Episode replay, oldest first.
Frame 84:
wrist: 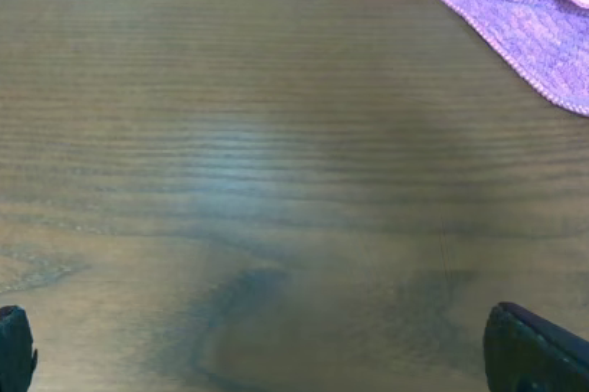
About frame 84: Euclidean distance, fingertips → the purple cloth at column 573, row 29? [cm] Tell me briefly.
Roughly 26 cm.
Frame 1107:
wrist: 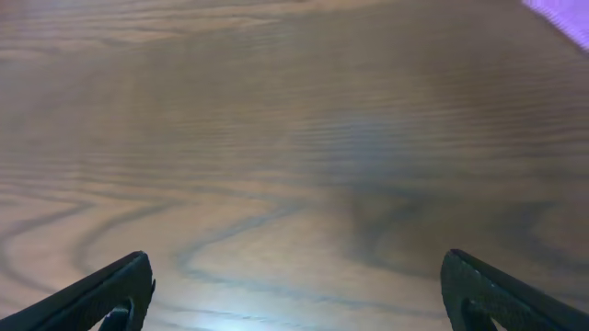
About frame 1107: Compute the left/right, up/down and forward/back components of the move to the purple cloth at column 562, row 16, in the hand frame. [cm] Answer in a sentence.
It's 20 cm to the right, 8 cm up and 18 cm forward.
